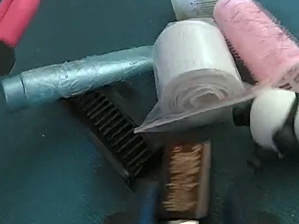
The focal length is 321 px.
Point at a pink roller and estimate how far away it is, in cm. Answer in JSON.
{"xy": [260, 41], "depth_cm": 15.2}
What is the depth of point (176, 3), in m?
0.20
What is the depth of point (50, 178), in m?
0.16
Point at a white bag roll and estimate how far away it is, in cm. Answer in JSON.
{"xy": [196, 63], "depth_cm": 13.5}
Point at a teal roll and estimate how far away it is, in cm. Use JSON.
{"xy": [82, 76], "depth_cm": 15.9}
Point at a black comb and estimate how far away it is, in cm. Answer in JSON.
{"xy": [112, 134], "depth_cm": 14.8}
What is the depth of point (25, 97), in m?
0.15
